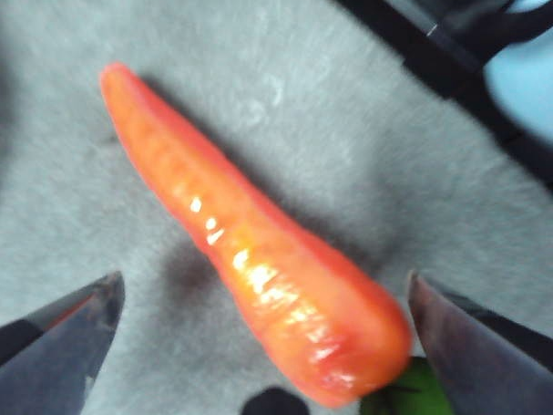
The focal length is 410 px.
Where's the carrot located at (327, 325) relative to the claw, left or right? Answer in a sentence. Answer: Relative to my fingers, the carrot is on my right.
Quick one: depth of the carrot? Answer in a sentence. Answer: The carrot lies at roughly 118 mm from the camera.
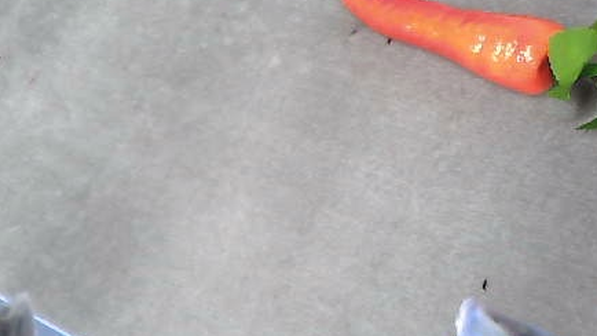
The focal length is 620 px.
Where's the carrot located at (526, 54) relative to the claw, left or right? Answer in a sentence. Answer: Relative to my fingers, the carrot located at (526, 54) is on my right.
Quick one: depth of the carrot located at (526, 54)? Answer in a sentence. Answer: The carrot located at (526, 54) lies at roughly 331 mm from the camera.
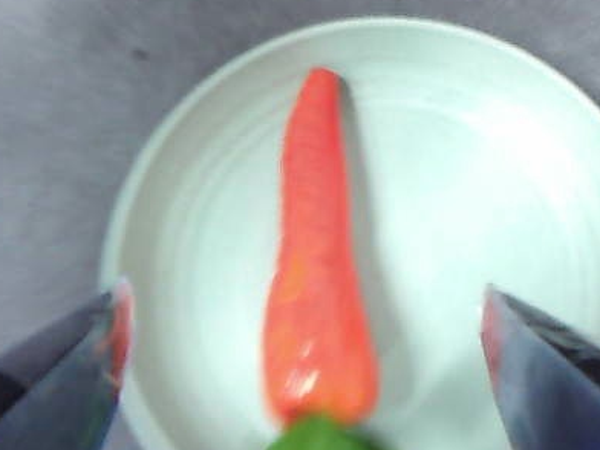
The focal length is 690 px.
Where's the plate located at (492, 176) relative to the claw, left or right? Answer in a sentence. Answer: Relative to my fingers, the plate is on my right.
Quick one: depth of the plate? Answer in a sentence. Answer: The plate lies at roughly 270 mm from the camera.
